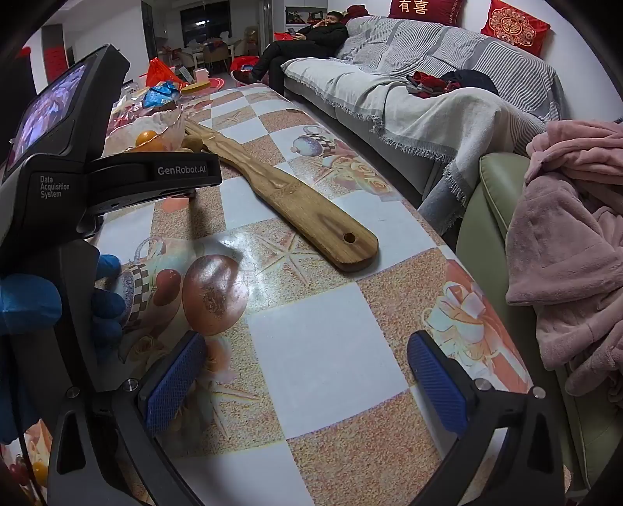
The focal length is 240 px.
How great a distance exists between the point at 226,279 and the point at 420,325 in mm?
111

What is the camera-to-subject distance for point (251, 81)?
1.622m

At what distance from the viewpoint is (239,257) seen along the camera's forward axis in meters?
0.144

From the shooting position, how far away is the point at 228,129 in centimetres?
26.1

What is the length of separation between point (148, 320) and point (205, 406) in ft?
0.203

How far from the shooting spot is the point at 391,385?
0.098m

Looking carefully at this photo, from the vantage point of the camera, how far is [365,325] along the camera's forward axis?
116mm

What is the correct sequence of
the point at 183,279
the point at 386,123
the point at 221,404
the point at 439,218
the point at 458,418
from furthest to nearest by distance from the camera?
the point at 386,123 → the point at 439,218 → the point at 183,279 → the point at 221,404 → the point at 458,418

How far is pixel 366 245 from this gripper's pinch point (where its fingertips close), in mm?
59

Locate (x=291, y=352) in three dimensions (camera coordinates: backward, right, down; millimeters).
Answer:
(-110, -7, 42)

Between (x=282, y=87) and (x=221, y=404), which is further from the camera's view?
(x=282, y=87)

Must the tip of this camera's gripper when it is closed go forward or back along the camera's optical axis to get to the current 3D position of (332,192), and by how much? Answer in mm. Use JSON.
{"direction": "forward", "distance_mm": 42}

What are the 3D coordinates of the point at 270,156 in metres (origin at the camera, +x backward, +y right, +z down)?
(-0.204, -0.032, -0.101)

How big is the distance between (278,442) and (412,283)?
108mm

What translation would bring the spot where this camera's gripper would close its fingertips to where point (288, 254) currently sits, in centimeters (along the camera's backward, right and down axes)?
(-1.5, -1.1, -4.3)

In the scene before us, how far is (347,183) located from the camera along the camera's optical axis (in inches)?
6.92

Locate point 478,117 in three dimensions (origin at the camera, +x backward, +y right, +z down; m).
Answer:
(-0.405, 0.444, -0.381)

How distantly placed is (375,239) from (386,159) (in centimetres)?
91.5

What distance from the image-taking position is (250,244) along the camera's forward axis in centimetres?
15.0

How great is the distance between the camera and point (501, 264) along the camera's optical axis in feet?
1.388

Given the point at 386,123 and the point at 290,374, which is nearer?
the point at 290,374

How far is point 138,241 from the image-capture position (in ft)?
0.505

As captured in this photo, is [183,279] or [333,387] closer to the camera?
[333,387]

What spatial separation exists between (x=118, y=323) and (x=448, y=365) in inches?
6.72

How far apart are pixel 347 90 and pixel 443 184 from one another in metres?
0.730

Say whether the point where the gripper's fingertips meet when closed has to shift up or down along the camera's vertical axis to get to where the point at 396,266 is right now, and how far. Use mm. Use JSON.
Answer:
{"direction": "up", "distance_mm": 36}

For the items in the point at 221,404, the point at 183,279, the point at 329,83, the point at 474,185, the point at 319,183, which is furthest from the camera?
the point at 329,83
